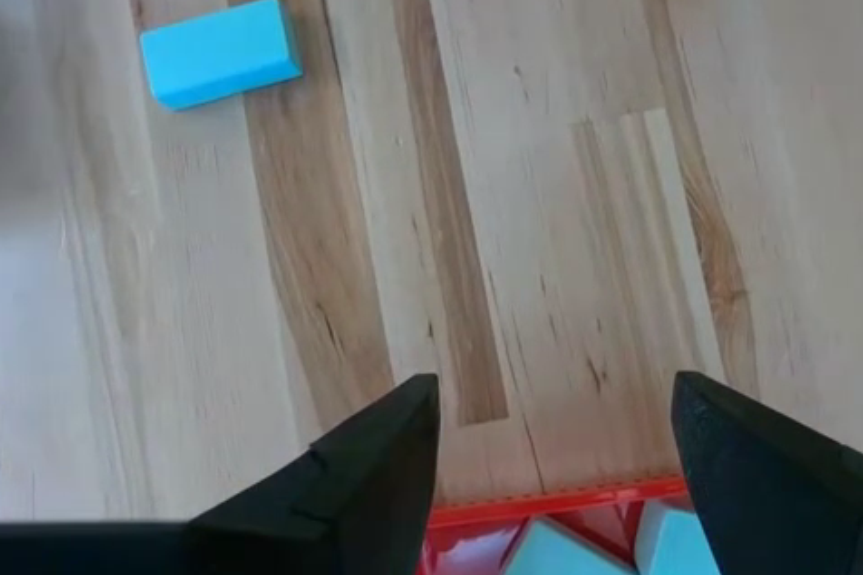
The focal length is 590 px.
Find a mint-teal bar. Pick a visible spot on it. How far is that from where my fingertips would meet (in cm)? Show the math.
Where the fingertips would meet: pixel (565, 404), depth ≈ 11.0 cm
Mint-teal bar: pixel (222, 53), depth ≈ 24.0 cm
Forward = object depth − fingertip depth = 24.0 − 11.0 = 13.0 cm
Right of the fingertips ≈ -12.9 cm
Down from the fingertips ≈ -12.1 cm
Total distance = √(forward² + right² + down²) = √(13.0² + (-12.9)² + (-12.1)²) = 22.0 cm
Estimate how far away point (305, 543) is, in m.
0.051
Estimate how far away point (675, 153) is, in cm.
24.1
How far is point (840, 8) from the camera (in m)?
0.240
